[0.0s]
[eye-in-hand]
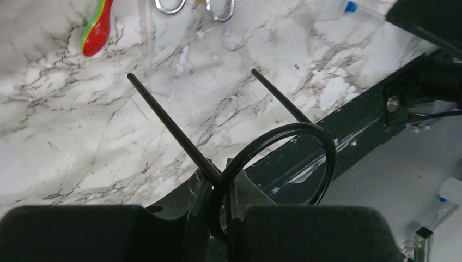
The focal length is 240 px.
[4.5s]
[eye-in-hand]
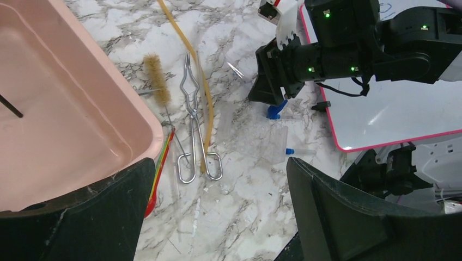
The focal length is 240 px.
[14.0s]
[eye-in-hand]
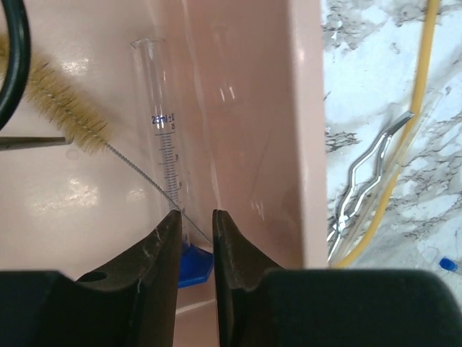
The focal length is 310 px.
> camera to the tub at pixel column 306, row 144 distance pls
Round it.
~10 cm
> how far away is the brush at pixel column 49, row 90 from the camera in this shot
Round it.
~20 cm
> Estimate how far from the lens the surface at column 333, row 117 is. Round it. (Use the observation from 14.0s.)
~28 cm
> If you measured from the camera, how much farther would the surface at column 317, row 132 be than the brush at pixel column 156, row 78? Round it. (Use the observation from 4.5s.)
~16 cm
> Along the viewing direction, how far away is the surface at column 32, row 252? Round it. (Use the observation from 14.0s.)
~23 cm
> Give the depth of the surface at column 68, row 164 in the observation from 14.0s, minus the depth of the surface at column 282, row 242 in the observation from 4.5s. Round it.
-22 cm
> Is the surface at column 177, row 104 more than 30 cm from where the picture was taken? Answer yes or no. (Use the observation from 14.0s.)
no
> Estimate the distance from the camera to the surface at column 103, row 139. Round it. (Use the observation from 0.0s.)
~23 cm
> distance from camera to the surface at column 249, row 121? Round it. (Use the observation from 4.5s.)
~48 cm
